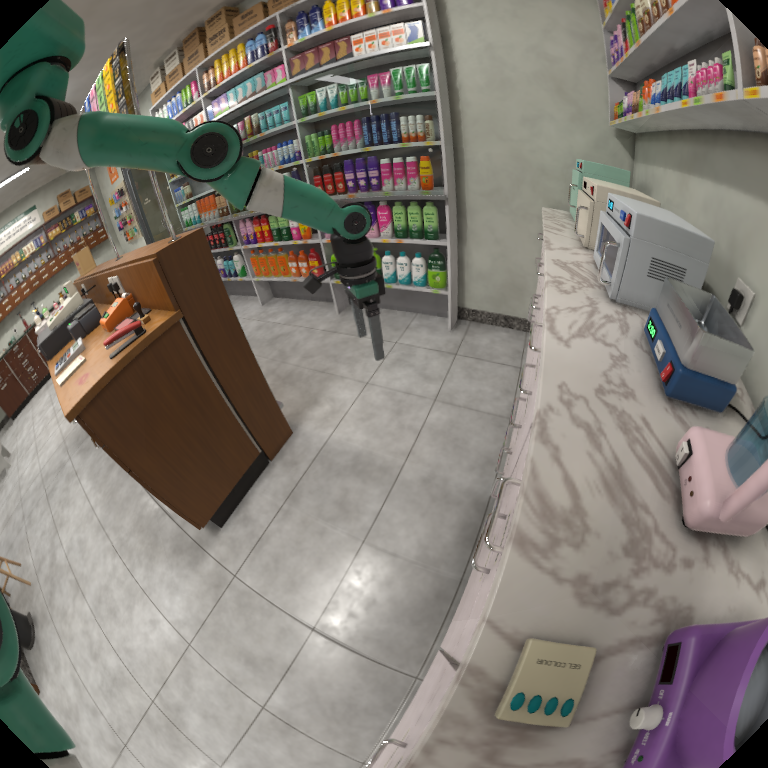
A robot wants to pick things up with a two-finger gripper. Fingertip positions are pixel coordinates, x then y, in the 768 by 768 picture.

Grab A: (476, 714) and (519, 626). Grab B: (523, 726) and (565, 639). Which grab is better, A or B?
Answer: B

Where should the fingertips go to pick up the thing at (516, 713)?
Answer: [[500, 675], [589, 687]]

